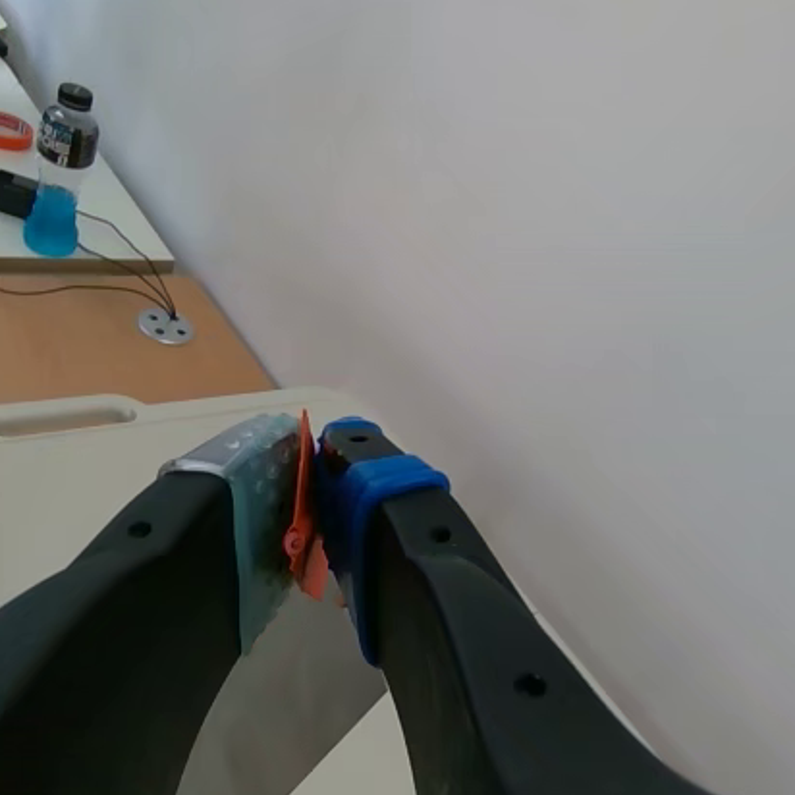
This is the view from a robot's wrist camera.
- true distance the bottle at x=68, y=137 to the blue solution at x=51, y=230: 13.9 centimeters
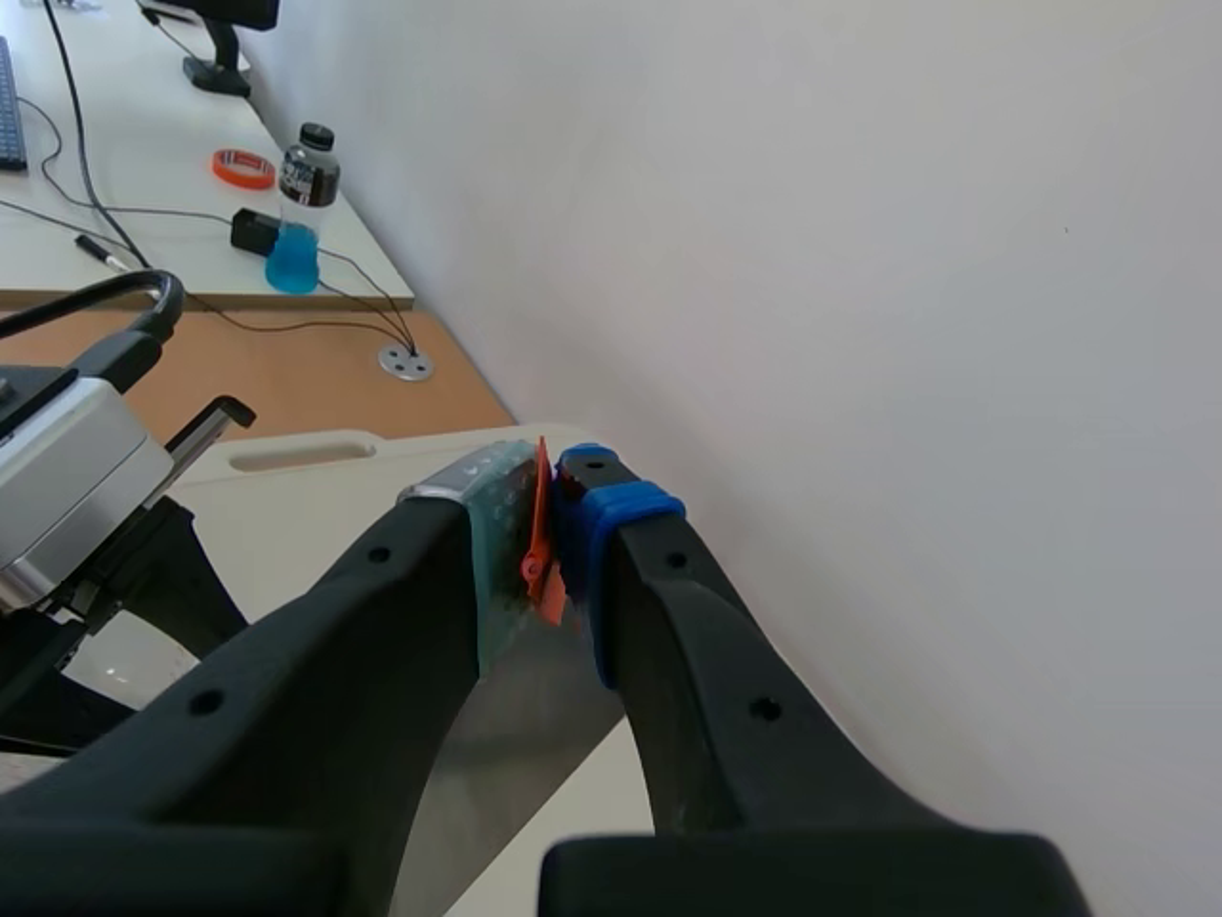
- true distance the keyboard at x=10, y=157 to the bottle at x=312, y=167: 40.9 centimeters
